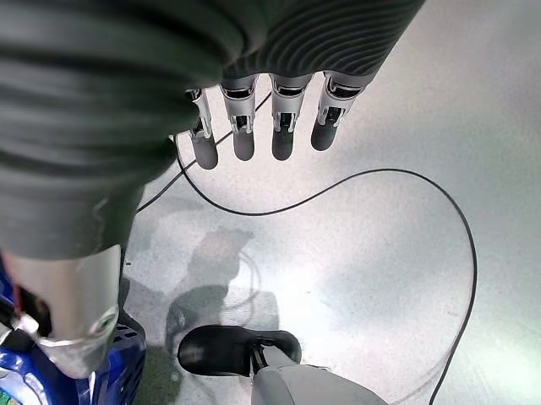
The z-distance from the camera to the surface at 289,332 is 18 inches.
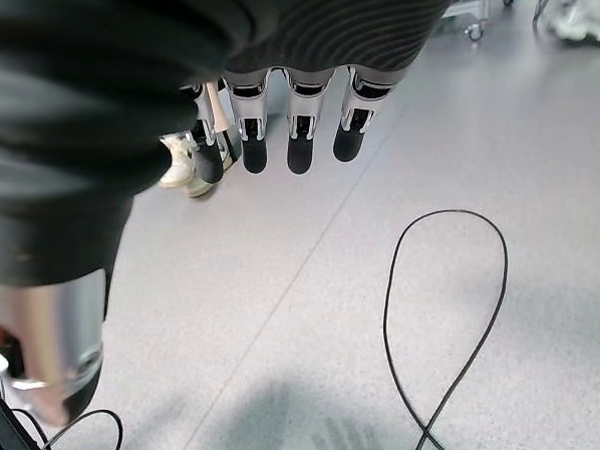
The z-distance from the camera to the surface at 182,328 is 27 inches.
